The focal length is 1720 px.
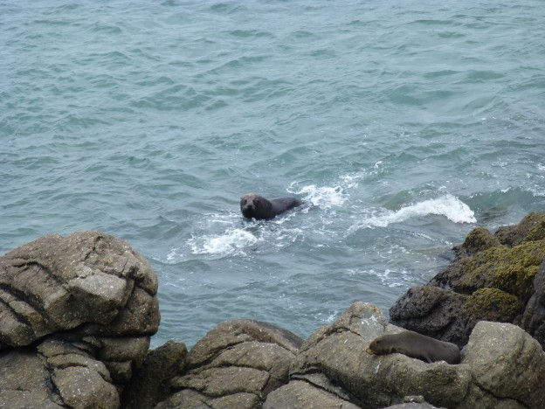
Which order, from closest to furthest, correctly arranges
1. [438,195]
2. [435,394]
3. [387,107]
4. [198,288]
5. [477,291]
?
[435,394]
[477,291]
[198,288]
[438,195]
[387,107]

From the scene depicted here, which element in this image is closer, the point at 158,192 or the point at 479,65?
the point at 158,192

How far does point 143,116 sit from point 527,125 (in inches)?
563

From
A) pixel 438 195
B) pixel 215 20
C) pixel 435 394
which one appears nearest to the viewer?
pixel 435 394

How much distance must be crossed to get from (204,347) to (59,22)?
56.7 m

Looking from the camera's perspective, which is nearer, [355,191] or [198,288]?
[198,288]

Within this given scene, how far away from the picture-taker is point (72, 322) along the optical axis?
1897cm

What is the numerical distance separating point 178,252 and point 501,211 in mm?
7004

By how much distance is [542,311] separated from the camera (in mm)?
19327

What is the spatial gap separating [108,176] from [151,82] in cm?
1529

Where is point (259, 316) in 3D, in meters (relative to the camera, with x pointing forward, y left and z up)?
(29.72, 0.22, -1.94)

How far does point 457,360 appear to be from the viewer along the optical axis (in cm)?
1794

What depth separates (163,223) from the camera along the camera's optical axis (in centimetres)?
3950

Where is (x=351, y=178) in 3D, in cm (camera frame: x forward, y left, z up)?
(4291, -198, 64)

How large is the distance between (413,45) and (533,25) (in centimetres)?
450

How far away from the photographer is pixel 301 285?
32.0m

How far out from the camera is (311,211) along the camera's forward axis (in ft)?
129

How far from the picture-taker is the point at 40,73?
6400 cm

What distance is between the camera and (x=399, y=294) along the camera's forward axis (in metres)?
29.8

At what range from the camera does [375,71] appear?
58405mm

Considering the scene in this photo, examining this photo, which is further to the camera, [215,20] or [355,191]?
[215,20]

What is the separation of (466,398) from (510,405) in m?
0.54

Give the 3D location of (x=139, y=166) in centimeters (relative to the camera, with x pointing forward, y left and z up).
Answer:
(4716, 366, 104)
